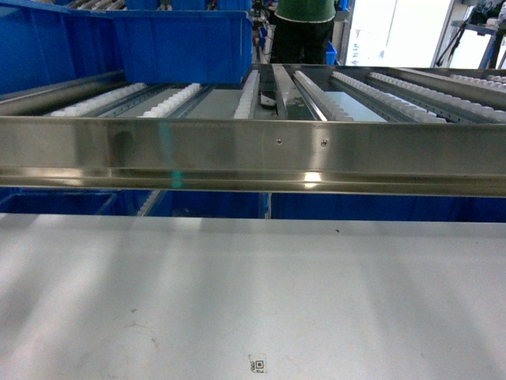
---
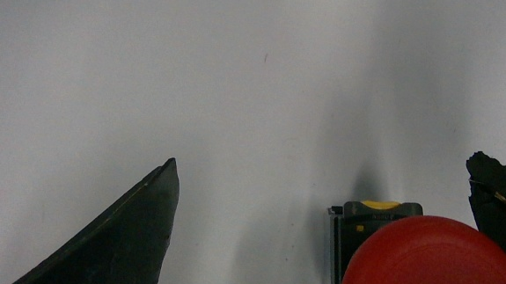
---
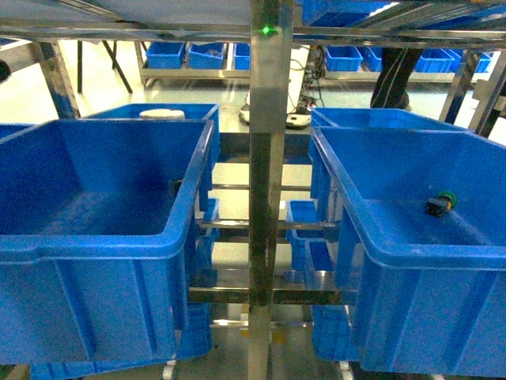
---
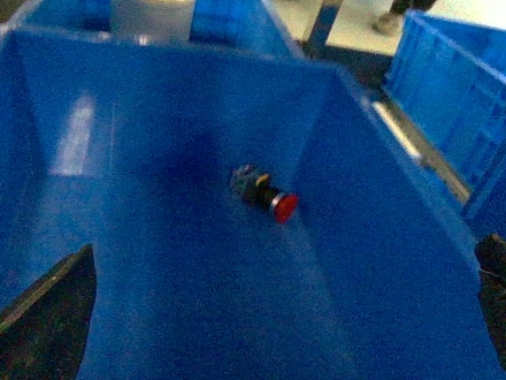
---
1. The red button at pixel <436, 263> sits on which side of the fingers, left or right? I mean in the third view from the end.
right
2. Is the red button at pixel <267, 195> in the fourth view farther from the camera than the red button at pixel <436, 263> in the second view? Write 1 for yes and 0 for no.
1
